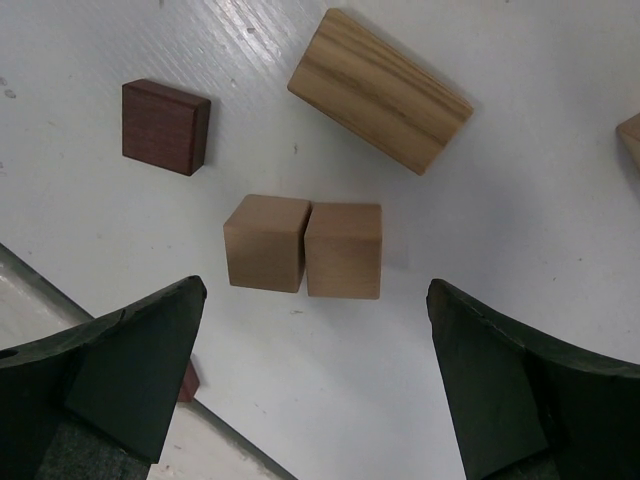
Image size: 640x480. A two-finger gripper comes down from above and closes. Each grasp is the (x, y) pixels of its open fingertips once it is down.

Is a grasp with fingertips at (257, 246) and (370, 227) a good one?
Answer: No

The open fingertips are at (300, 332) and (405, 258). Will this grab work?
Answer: No

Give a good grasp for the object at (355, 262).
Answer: [[216, 224], [412, 228]]

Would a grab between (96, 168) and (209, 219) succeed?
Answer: No

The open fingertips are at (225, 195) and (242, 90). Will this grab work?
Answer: No

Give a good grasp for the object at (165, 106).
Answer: [[109, 106], [231, 143]]

